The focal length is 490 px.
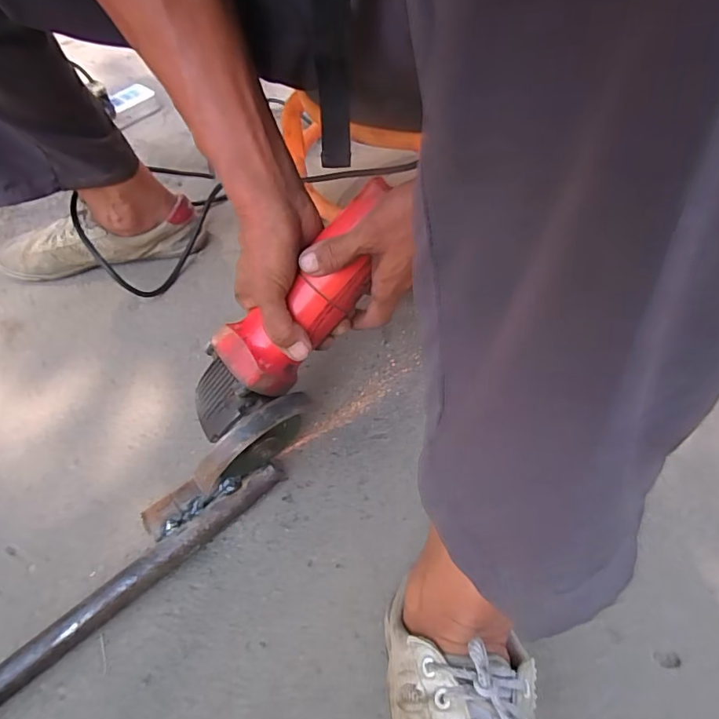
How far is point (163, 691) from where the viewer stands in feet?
1.22

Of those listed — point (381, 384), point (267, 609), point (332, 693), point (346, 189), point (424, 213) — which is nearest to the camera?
point (424, 213)

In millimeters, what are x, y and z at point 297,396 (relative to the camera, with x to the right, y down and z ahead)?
(-52, 31, 404)

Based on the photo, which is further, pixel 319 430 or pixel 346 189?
pixel 346 189

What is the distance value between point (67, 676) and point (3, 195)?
452 mm

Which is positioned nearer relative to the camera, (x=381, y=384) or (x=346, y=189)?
(x=381, y=384)

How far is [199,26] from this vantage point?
13.09 inches

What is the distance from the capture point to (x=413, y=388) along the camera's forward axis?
20.41 inches

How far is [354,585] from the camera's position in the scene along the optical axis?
0.41m

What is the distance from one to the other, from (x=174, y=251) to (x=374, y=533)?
0.46 meters

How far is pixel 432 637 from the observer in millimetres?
272

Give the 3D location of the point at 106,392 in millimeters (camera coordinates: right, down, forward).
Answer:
(-280, 37, 538)

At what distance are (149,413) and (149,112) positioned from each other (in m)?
0.67

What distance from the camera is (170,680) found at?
375 mm

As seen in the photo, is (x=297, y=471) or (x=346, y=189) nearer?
(x=297, y=471)

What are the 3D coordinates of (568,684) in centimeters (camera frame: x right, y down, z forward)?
(15.6, 24.2, 36.5)

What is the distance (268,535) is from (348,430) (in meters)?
0.13

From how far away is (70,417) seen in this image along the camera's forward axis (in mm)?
519

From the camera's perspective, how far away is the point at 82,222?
1.936 ft

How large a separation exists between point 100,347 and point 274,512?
31.5 centimetres

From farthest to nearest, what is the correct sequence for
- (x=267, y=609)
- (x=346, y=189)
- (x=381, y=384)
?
(x=346, y=189), (x=381, y=384), (x=267, y=609)

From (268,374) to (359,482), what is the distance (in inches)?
5.54

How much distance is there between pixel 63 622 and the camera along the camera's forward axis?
1.240 ft
